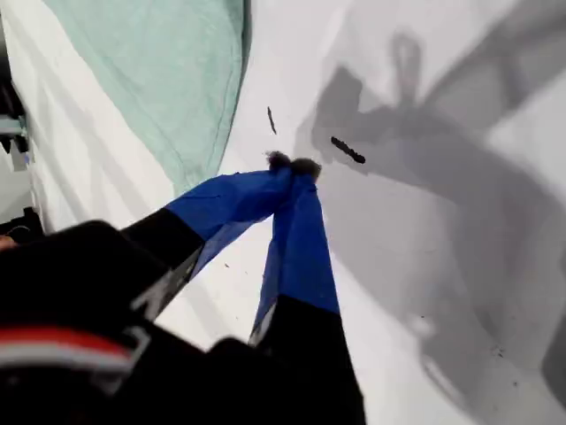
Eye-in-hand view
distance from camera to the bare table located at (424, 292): 162 mm
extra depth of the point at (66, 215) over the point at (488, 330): 352 mm
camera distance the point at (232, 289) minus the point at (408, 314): 98 mm
